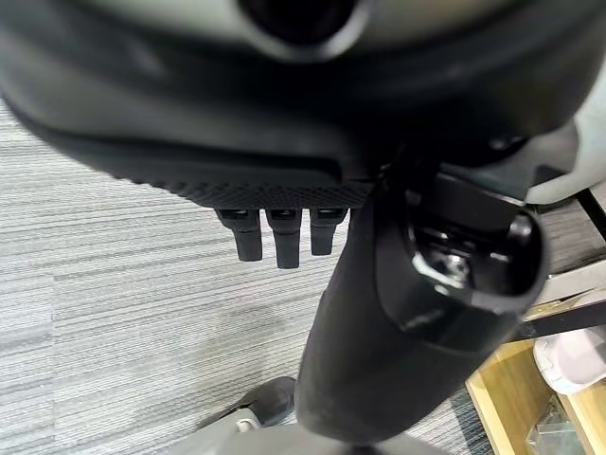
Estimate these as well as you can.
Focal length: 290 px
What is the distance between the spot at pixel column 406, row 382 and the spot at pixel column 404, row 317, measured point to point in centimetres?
2.0

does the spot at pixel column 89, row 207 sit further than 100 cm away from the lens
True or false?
false

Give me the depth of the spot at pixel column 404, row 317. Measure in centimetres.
6.1

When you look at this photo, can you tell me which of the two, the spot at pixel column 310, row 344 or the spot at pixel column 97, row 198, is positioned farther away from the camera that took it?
spot at pixel column 97, row 198

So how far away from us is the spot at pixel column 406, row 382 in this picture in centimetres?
6.9

